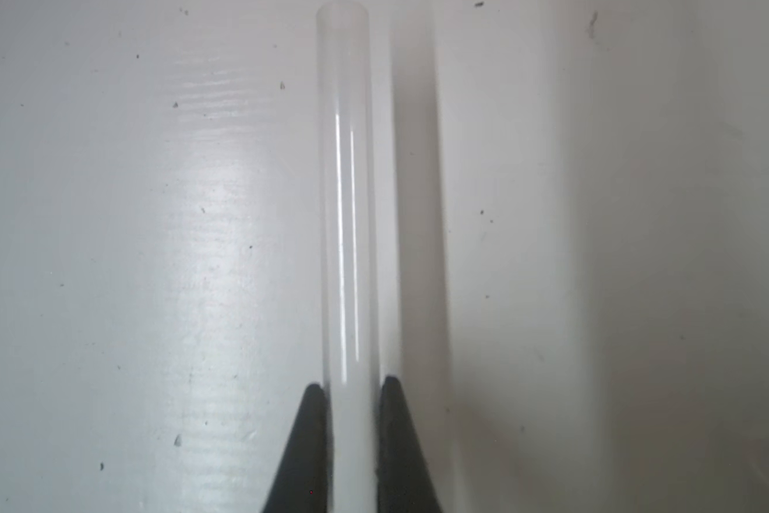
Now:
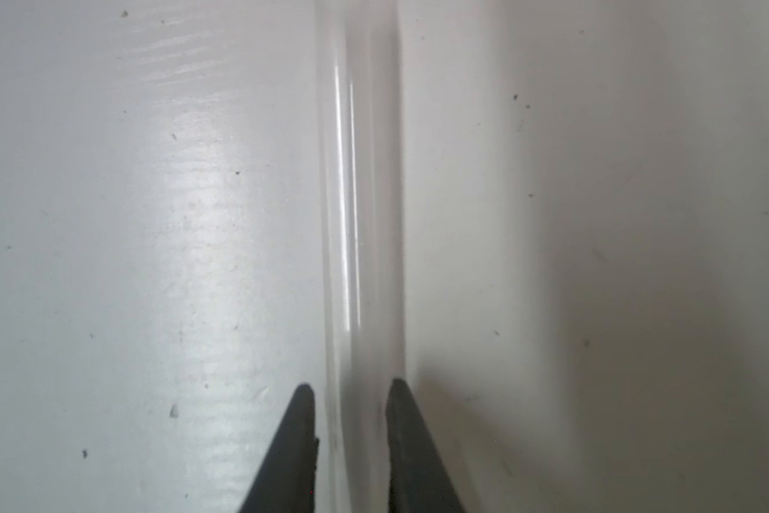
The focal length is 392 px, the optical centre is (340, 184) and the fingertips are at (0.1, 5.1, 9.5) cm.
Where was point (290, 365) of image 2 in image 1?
[276, 414]
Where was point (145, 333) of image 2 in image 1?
[162, 371]
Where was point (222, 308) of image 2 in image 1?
[226, 358]
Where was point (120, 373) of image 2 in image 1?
[138, 403]
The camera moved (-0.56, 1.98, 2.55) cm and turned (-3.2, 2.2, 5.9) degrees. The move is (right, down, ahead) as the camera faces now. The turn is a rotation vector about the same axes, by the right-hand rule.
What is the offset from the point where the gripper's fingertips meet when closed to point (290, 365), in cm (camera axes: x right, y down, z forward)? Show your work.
Match in image 1: (276, 414)
Lens distortion: small, but non-square pixels can throw off triangulation
Depth by eye ≈ 10.9 cm
Right of the camera ≈ -1.4 cm
Down from the camera ≈ 4.7 cm
Offset = (right, down, depth) - fingertips = (-1.4, 4.7, 10.9) - (0.1, 5.1, 9.5) = (-1.5, -0.4, 1.4) cm
Between the fingers? maybe
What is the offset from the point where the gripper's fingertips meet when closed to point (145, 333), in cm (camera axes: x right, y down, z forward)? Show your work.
Match in image 1: (162, 371)
Lens distortion: small, but non-square pixels can throw off triangulation
Depth by eye ≈ 11.3 cm
Right of the camera ≈ -5.6 cm
Down from the camera ≈ 4.0 cm
Offset = (right, down, depth) - fingertips = (-5.6, 4.0, 11.3) - (0.1, 5.1, 9.5) = (-5.7, -1.1, 1.8) cm
Between the fingers? no
